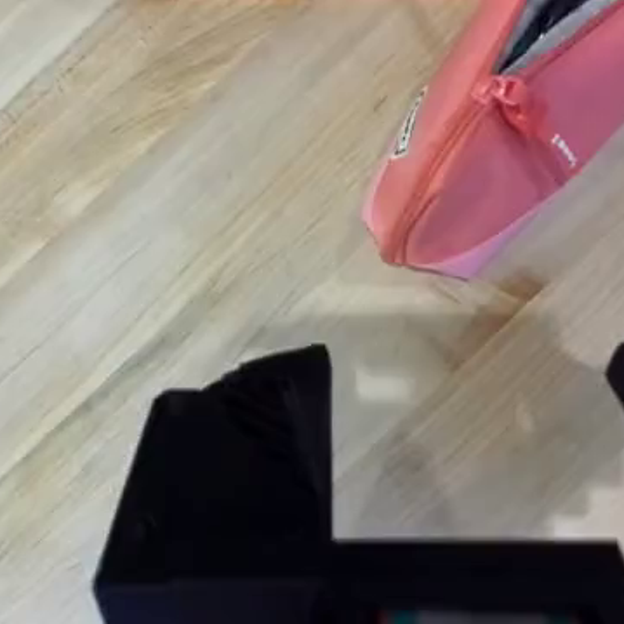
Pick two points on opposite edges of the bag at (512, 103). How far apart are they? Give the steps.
Real span ≈ 8.6 cm
Opposite edges: (450, 56), (587, 161)
Span in pixels = √((587 - 450)² + (161 - 56)²) = 173 px
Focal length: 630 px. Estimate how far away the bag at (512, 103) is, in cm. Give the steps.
Distance = focal length · real span / span in pixels = 630 · 8.6 / 173 = 31.3 cm
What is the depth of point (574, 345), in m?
0.354
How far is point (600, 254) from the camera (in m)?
0.357
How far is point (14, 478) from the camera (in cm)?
38.6
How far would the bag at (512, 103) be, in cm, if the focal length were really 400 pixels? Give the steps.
Distance = focal length · real span / span in pixels = 400 · 8.6 / 173 = 19.9 cm
